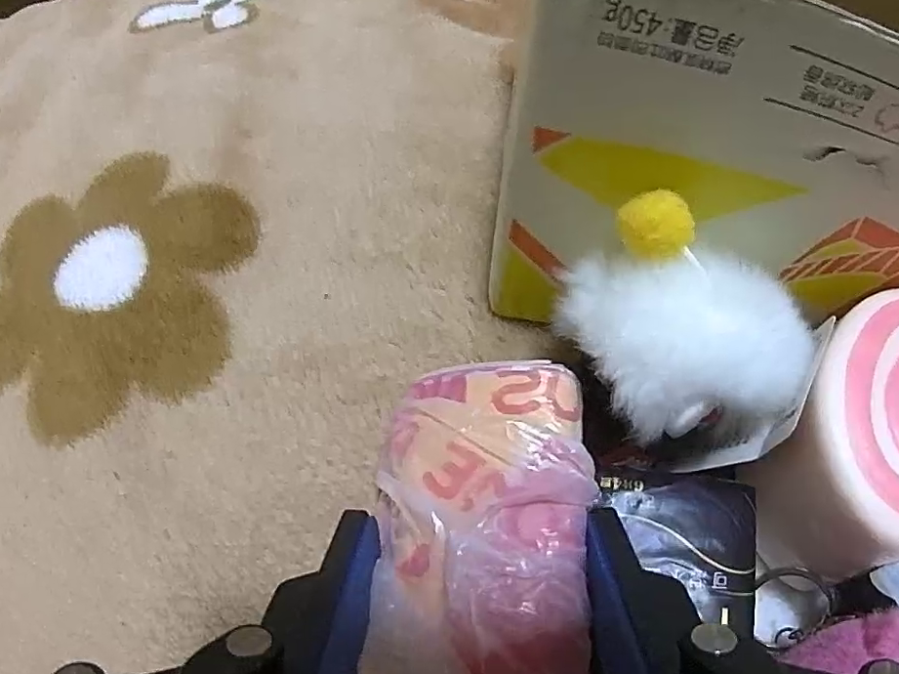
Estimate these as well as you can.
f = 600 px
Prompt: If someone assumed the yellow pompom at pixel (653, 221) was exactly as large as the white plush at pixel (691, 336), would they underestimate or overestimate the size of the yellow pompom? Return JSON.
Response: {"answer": "overestimate"}

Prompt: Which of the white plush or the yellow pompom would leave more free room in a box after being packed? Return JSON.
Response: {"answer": "the yellow pompom"}

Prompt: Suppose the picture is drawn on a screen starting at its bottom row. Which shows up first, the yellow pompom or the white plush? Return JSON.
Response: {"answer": "the white plush"}

